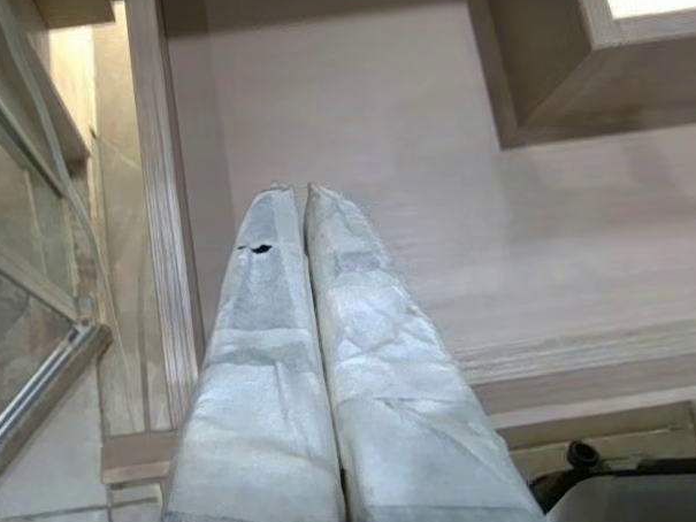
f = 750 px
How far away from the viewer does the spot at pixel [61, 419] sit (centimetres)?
66.4 centimetres.
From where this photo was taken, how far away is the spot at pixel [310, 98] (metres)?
0.527 metres.
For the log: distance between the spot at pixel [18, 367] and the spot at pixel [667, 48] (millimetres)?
556 millimetres.
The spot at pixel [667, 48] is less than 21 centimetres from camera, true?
No.
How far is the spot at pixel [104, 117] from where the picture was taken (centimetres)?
74.5 centimetres.
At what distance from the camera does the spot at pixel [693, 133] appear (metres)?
0.567 metres.
